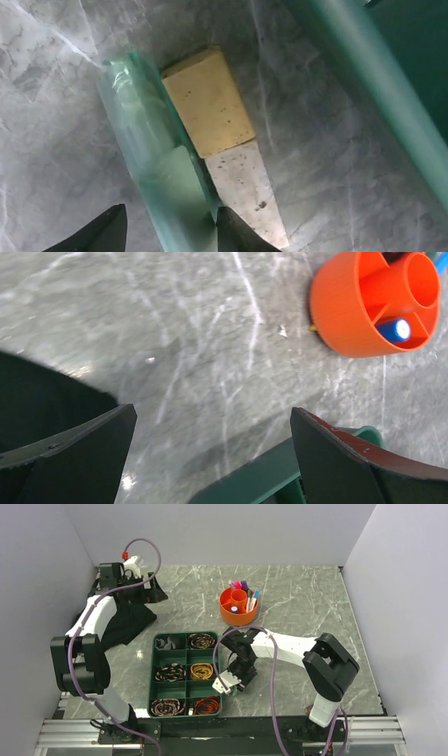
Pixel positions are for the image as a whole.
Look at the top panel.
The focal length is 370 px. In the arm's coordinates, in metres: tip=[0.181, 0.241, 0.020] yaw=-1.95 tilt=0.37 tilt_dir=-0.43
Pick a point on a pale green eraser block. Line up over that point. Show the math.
Pale green eraser block: at (157, 170)
Going straight down, the gripper lands at: (169, 215)
Error right in the picture ≈ -0.004 m
Error up in the picture ≈ 0.025 m
Picture right, in the arm's axes = (cos(yaw), sin(yaw)) = (cos(-1.95), sin(-1.95)) = (-0.370, -0.929)
Picture up, in the arm's axes = (-sin(yaw), cos(yaw)) = (0.929, -0.370)
Move = error right * picture right + error up * picture up = -0.004 * (-0.370, -0.929) + 0.025 * (0.929, -0.370) = (0.025, -0.006) m
Goal = tip + move = (0.181, 0.241) + (0.025, -0.006) = (0.206, 0.235) m
Distance to move = sqrt(0.025^2 + (-0.006)^2) = 0.026 m
Lined up already (within 0.02 m)? 0.026 >= 0.02, so no
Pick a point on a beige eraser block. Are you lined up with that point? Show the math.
Beige eraser block: at (208, 99)
Going straight down, the gripper lands at: (169, 215)
Error right in the picture ≈ 0.014 m
Error up in the picture ≈ 0.049 m
Picture right, in the arm's axes = (cos(yaw), sin(yaw)) = (cos(-1.95), sin(-1.95)) = (-0.370, -0.929)
Picture up, in the arm's axes = (-sin(yaw), cos(yaw)) = (0.929, -0.370)
Move = error right * picture right + error up * picture up = 0.014 * (-0.370, -0.929) + 0.049 * (0.929, -0.370) = (0.040, -0.031) m
Goal = tip + move = (0.181, 0.241) + (0.040, -0.031) = (0.221, 0.210) m
Distance to move = sqrt(0.040^2 + (-0.031)^2) = 0.051 m
Lined up (within 0.02 m)? 0.051 >= 0.02, so no
